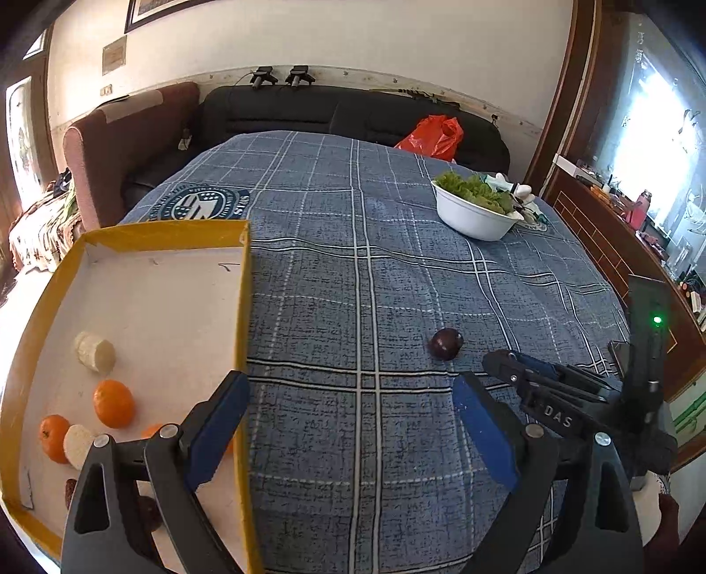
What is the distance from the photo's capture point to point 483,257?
12.88 inches

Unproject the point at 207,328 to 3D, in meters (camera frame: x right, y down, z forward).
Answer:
(-0.122, 0.027, 0.206)

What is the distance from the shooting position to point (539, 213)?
475mm

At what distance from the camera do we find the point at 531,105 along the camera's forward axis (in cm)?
117.1

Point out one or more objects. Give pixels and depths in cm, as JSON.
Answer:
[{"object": "loose plum", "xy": [447, 343], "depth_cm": 21.6}, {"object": "black sofa", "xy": [353, 111], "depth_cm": 119.7}, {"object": "orange-red plastic bag", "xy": [435, 137], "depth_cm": 91.9}]

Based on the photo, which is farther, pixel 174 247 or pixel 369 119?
pixel 369 119

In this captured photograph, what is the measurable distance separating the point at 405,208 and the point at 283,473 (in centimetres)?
36.3

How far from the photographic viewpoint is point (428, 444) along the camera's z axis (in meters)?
0.17

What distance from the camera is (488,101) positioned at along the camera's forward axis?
1225 mm

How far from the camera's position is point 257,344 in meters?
0.21

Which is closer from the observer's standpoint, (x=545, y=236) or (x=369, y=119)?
(x=545, y=236)

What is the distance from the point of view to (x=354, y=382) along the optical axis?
20.2 centimetres

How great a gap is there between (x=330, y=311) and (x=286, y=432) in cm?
11.4

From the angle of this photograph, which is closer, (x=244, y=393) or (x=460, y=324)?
(x=244, y=393)

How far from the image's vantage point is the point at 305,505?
13.2 centimetres

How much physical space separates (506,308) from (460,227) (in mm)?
129

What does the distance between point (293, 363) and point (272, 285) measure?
0.09 metres

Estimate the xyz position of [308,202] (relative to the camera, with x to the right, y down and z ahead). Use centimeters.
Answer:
(-6.2, -13.4, 36.6)
